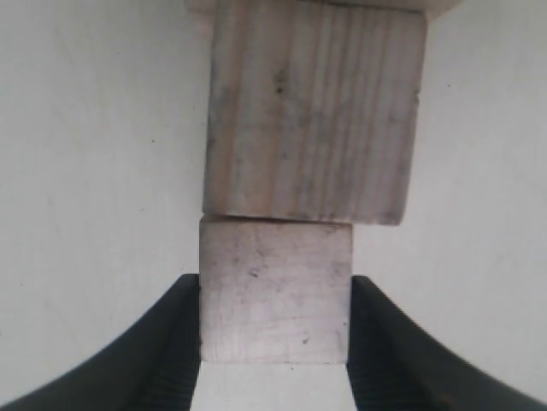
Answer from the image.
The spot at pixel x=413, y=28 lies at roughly 3.8 inches from the camera.
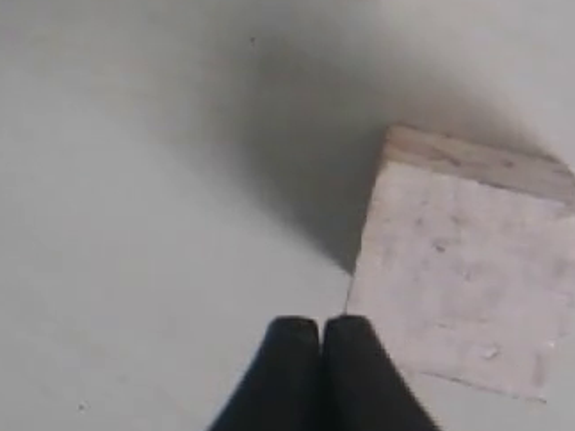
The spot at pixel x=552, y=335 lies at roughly 6.4 inches from the camera.
